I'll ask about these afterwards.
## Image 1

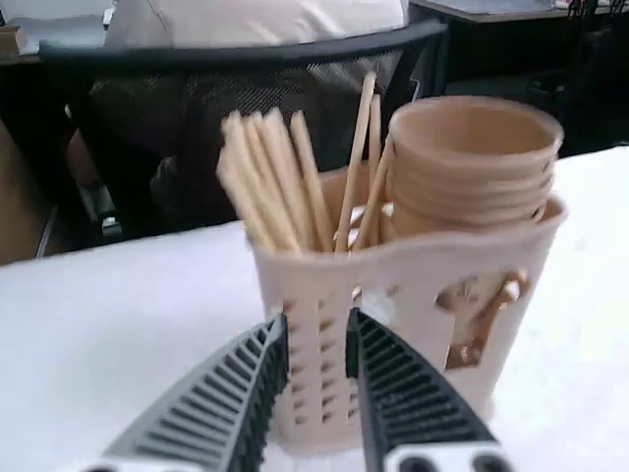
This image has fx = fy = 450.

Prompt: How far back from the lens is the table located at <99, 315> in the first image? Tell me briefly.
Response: It's about 35.0 cm away.

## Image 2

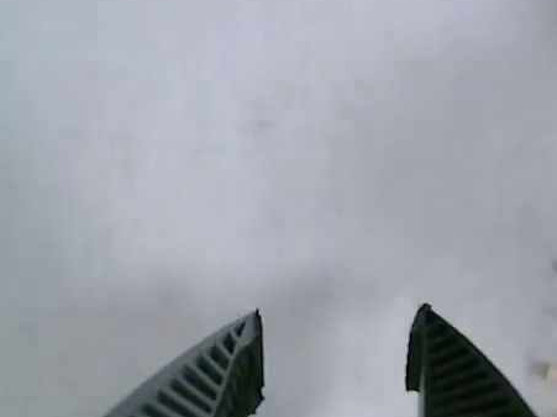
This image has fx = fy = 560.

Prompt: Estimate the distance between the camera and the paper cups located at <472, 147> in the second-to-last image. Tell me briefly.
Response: The depth is 23.5 cm.

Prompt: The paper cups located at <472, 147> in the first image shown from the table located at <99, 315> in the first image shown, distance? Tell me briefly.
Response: Close to 29.4 cm.

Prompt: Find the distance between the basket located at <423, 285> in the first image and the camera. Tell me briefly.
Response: The depth is 19.9 cm.

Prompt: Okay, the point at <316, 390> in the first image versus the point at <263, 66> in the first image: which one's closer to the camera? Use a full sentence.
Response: The point at <316, 390> in the first image is the nearer one.

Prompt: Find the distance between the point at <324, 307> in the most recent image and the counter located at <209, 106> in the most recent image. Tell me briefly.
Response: Just about 6.9 cm.

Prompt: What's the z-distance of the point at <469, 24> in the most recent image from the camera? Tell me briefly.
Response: The depth is 17.4 cm.

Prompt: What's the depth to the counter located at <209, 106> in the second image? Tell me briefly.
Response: Estimated at 17.0 cm.

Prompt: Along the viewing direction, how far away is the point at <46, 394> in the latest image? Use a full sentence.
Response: The camera is 14.7 cm from the point at <46, 394> in the latest image.

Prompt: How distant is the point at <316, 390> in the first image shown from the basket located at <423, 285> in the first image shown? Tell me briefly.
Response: Close to 8.0 cm.

